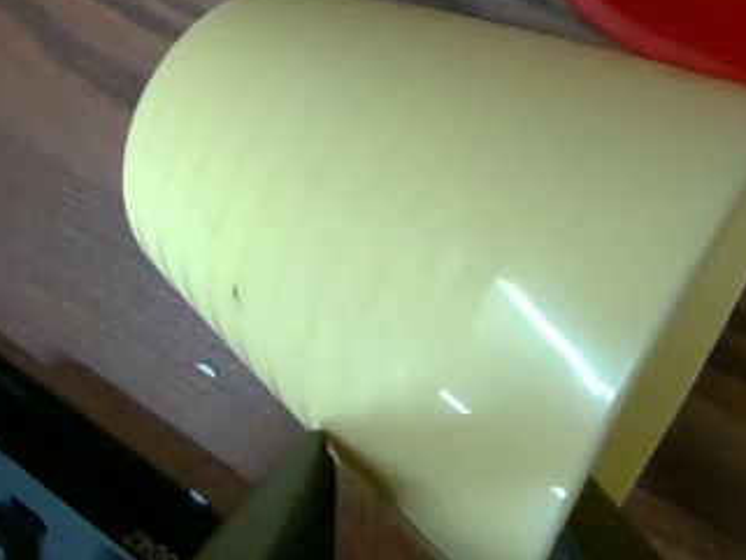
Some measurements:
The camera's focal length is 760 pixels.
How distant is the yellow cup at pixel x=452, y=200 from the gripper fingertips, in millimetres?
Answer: I estimate 37 millimetres.
